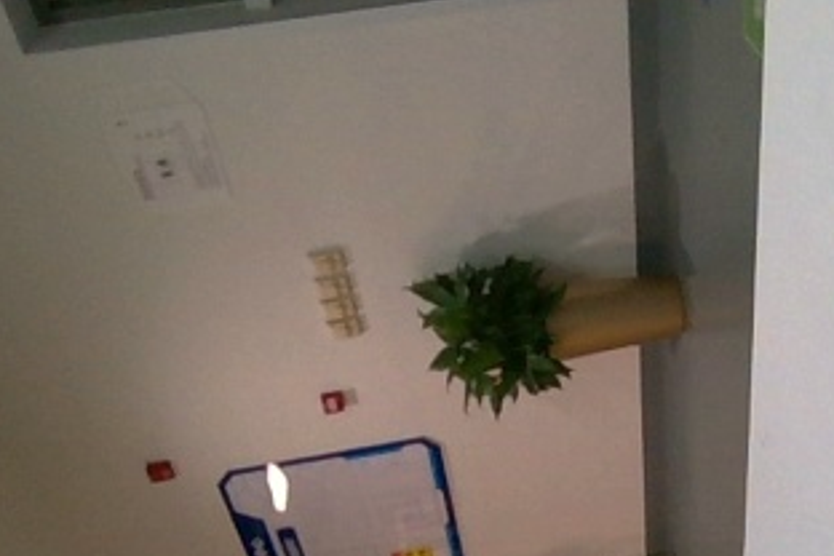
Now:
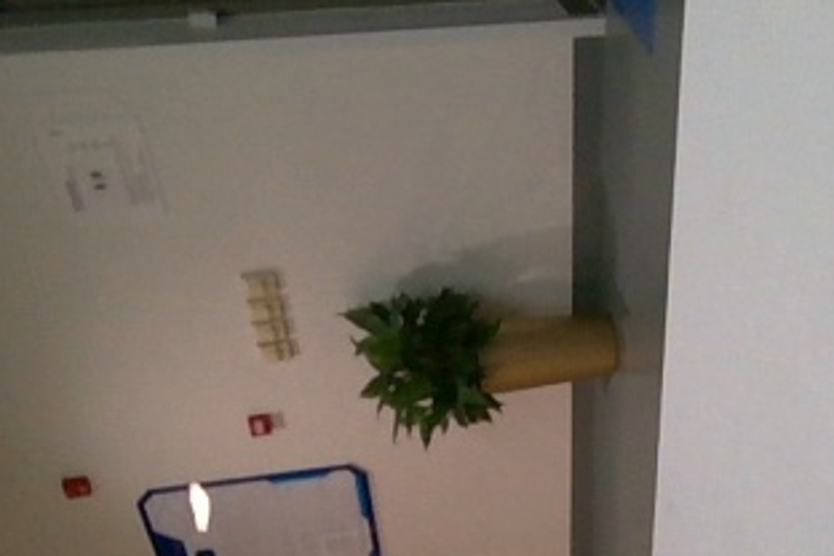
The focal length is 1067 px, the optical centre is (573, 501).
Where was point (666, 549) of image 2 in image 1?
[755, 489]
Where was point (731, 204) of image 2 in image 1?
[817, 117]
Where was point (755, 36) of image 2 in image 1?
out of view
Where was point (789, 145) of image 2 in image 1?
out of view
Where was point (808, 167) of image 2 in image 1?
out of view
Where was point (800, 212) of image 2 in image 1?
out of view
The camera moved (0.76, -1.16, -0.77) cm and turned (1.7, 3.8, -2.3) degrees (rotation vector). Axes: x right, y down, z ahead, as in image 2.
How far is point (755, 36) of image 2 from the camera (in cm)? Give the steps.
Same point in image 1: out of view, so can't triangulate
Depth ≈ 33.6 cm
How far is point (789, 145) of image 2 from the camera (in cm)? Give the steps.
Same point in image 1: out of view, so can't triangulate
Depth ≈ 32.3 cm
